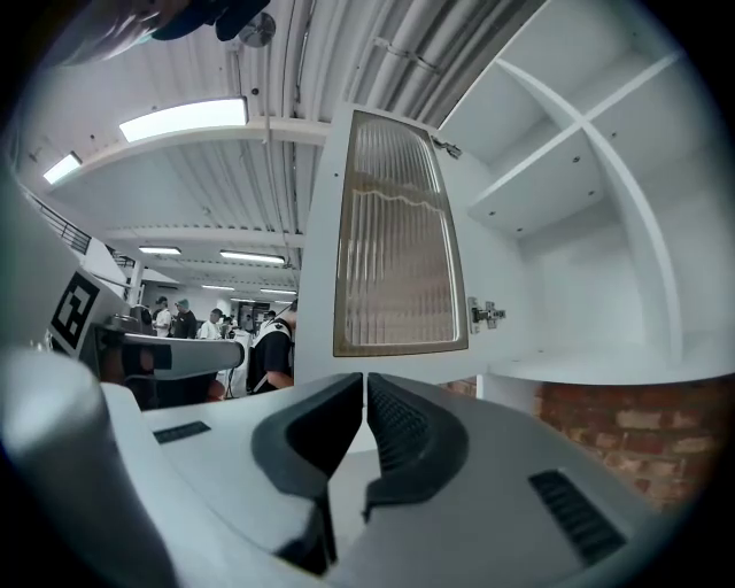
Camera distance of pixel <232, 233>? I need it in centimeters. That's 232.2 cm.
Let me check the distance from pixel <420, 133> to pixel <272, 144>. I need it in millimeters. Roughly 1546 mm in a straight line.
